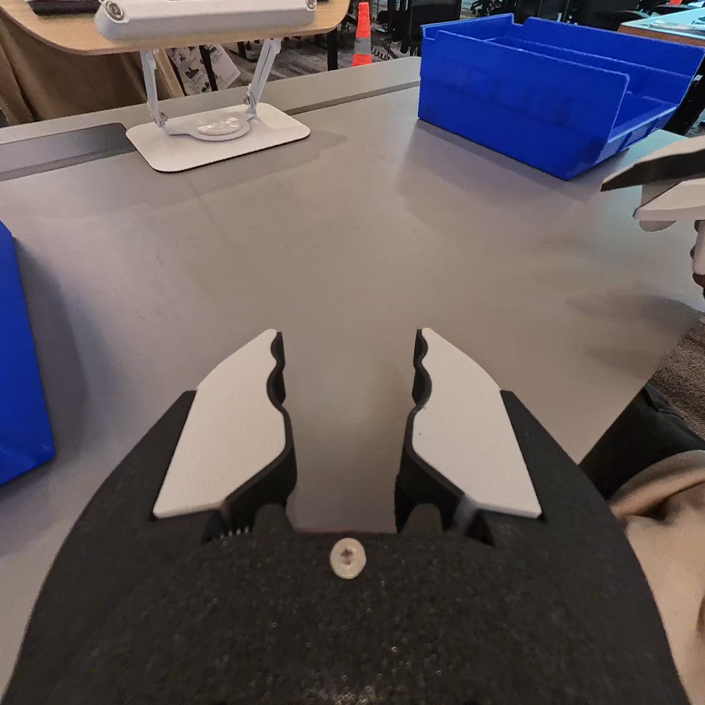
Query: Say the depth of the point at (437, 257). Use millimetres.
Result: Approximately 282 mm
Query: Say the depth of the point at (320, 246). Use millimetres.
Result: Approximately 287 mm
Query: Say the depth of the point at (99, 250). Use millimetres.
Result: Approximately 277 mm
